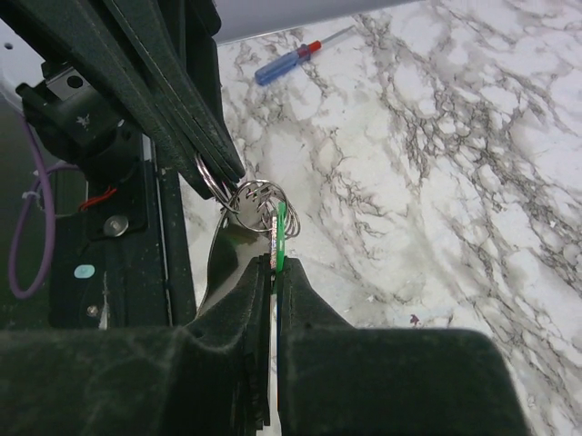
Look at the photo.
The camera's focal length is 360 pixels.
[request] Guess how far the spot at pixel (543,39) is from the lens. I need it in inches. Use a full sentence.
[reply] The estimated depth of the spot at pixel (543,39) from the camera is 22 in.
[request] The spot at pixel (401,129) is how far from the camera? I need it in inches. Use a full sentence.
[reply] From where the picture was taken, the spot at pixel (401,129) is about 19 in away.
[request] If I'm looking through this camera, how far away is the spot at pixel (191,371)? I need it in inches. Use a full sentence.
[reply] From the viewpoint of this photo, the spot at pixel (191,371) is 2 in away.
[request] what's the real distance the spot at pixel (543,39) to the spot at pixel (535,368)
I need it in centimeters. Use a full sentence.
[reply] The spot at pixel (543,39) and the spot at pixel (535,368) sit about 51 cm from each other.
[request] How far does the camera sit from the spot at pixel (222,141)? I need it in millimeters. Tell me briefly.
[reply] The depth of the spot at pixel (222,141) is 111 mm.
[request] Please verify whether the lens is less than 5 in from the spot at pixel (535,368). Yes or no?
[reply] No.
